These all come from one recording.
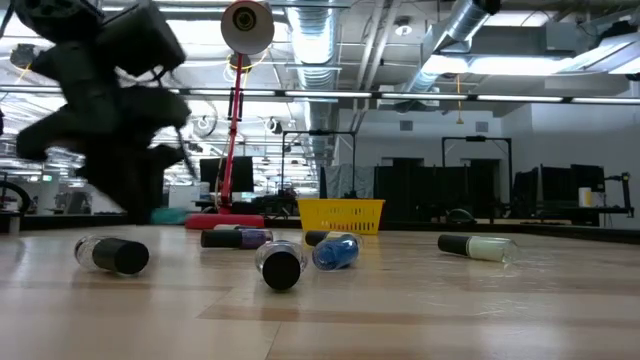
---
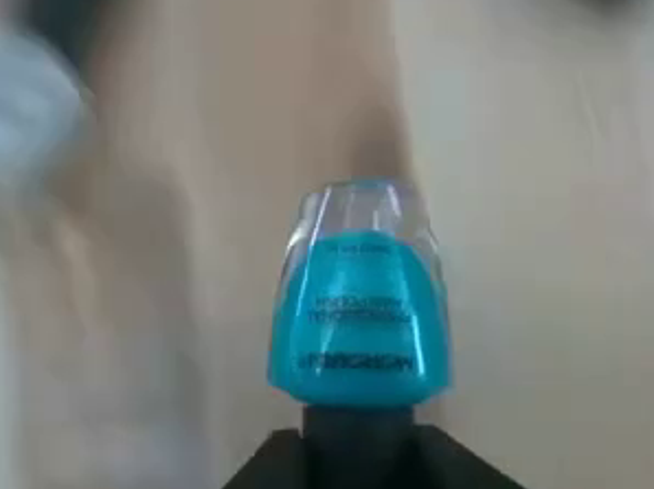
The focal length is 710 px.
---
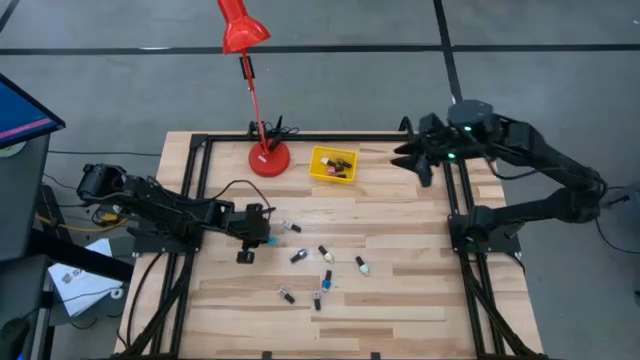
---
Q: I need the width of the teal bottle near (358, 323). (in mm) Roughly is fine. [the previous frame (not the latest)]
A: 23 mm
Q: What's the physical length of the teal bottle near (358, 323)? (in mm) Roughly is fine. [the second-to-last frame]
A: 33 mm
